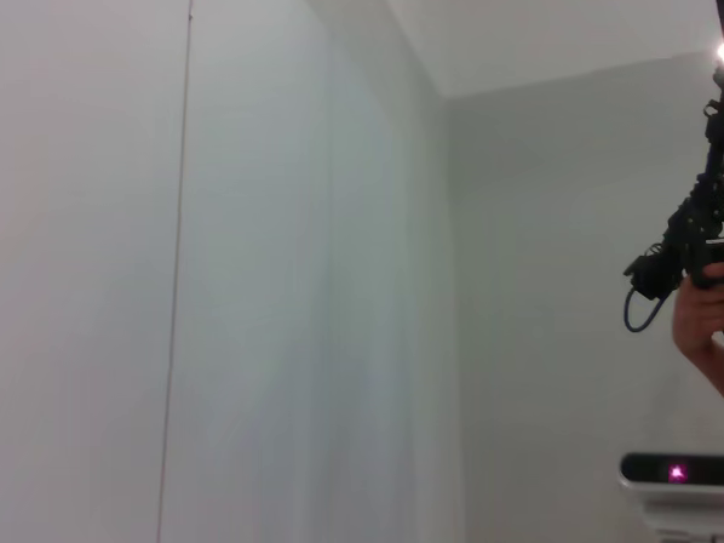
Input: How far away from the viewer does the spot at (539,319) sit?
Output: 5.5 feet.
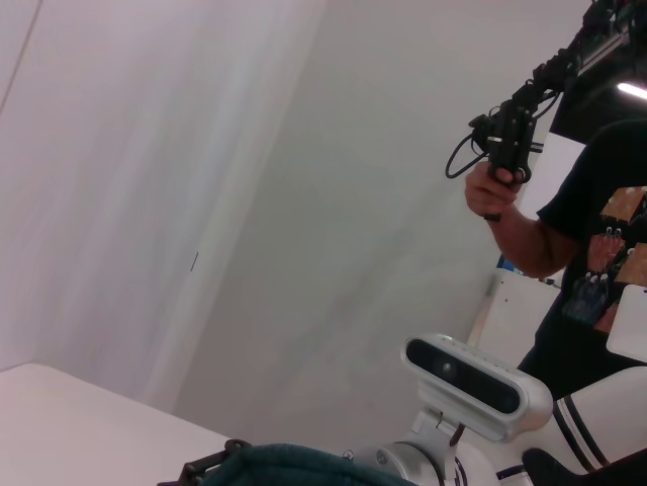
Input: How far away from the viewer does the spot at (359,353) sit?
Output: 5.3 feet.
